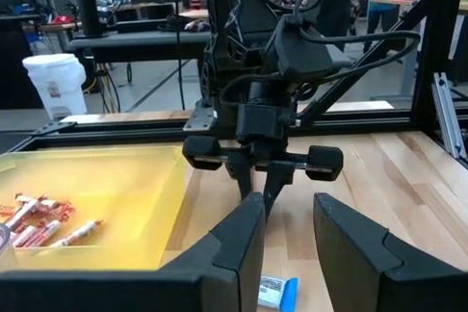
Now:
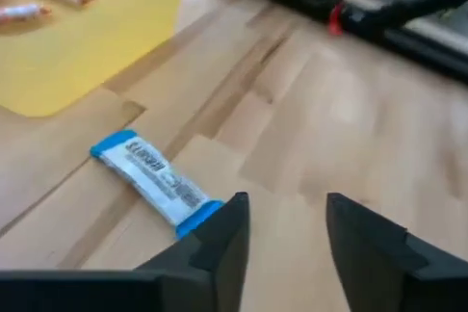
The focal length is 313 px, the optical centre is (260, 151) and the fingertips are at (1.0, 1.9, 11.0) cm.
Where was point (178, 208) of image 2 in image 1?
[272, 294]
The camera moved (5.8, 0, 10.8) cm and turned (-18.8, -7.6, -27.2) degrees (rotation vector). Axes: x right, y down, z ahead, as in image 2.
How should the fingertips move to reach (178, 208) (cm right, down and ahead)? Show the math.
In image 1: (272, 294)
Lens distortion: small
Corrected for the turn = (272, 294) rotated by (18.8, 7.6, 27.2) degrees = (271, 186)
Shift in x = 271 − 178 = 93 px
Pixels from centre = 271 − 260 = 11 px
Depth = (focal length × move right − pixels from centre × move ahead) / shift = (313 × 5.8 − 11 × 10.8) / 93 = (1815.4 − 118.8) / 93 = 1696.6 / 93 = 18.2 cm
Right of the camera = (x − centre x) × depth / focal length = (178 − 260) × 18.2 / 313 = -4.8 cm
Down from the camera = (y − centre y) × depth / focal length = (208 − 151) × 18.2 / 313 = 3.3 cm
Offset = (right, down, depth) − fingertips = (-4.8, 3.3, 18.2) − (1.0, 1.9, 11.0) = (-5.8, 1.4, 7.2) cm
Between the fingers? no
